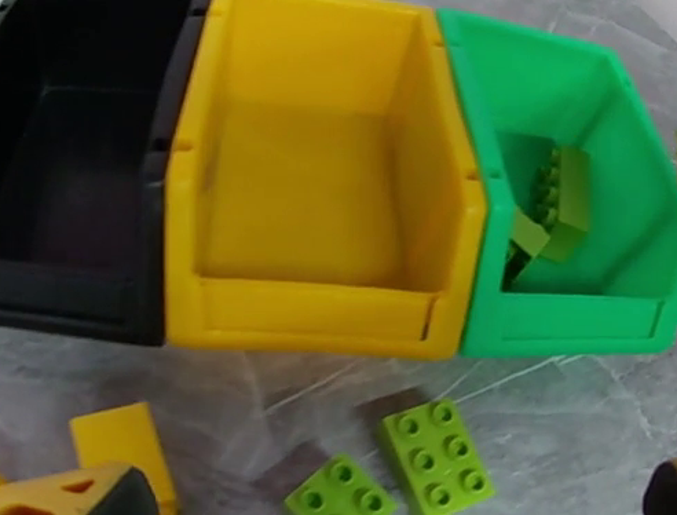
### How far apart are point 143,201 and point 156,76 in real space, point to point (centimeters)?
14.9 cm

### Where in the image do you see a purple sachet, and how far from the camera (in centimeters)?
No purple sachet visible

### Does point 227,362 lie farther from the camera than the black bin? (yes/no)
Yes

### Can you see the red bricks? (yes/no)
No

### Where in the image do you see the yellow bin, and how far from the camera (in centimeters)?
310,317, 22.7 cm

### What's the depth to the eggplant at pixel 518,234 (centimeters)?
No eggplant in this image

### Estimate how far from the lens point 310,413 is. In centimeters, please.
24.6 cm

